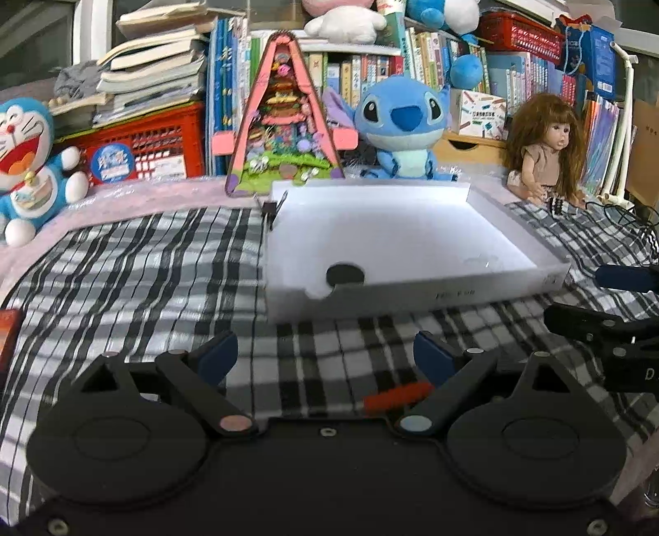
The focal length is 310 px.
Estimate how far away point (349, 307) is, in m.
0.22
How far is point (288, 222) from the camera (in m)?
0.35
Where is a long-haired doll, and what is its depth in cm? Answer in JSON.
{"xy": [544, 144], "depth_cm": 46.8}
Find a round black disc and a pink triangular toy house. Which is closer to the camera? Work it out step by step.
Round black disc: pixel (345, 275), depth ≈ 26.7 cm
Pink triangular toy house: pixel (284, 124), depth ≈ 41.9 cm
Compare the depths: 26.7 < 41.9
Answer: round black disc
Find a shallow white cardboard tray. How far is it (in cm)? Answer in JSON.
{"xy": [433, 295], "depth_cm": 22.8}
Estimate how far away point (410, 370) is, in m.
0.19
